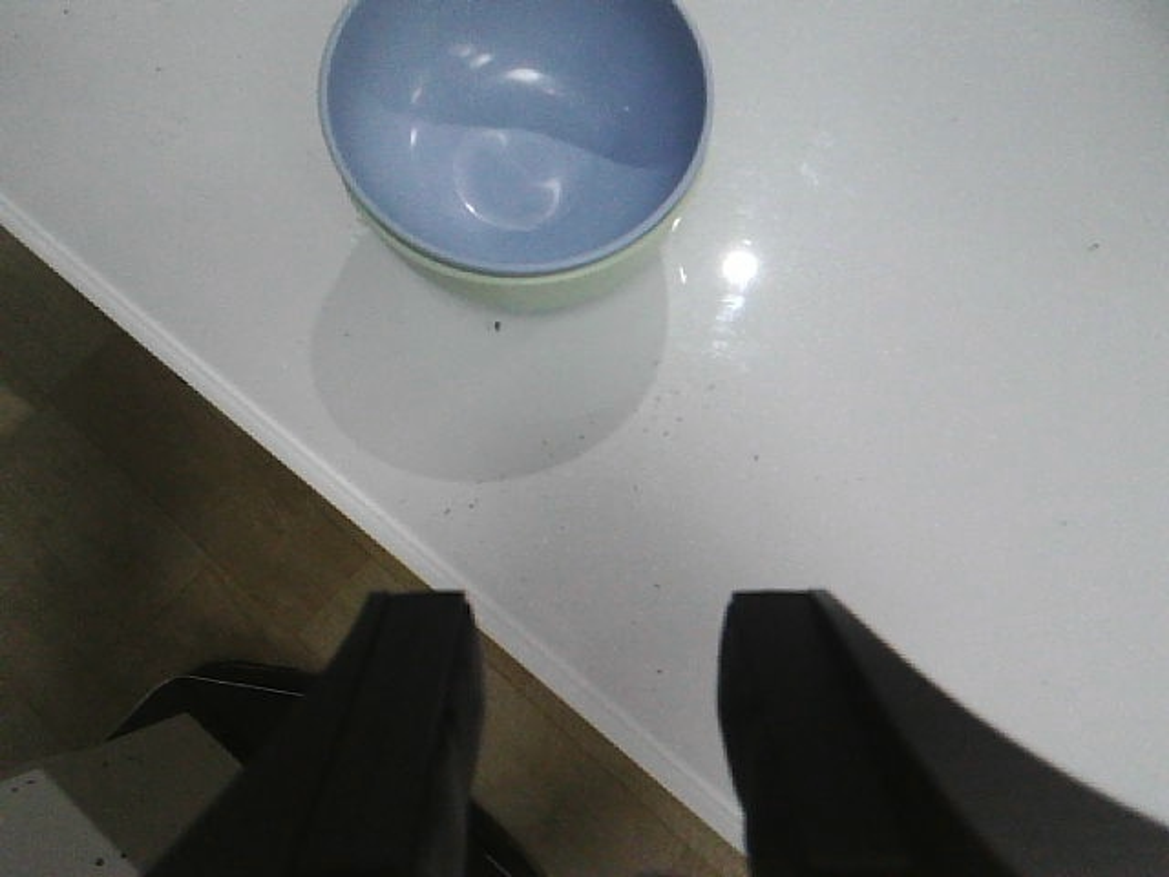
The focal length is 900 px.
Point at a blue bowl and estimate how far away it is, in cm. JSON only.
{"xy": [517, 137], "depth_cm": 37.6}
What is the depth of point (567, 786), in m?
0.95
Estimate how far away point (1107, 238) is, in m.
0.37
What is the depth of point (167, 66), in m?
0.42
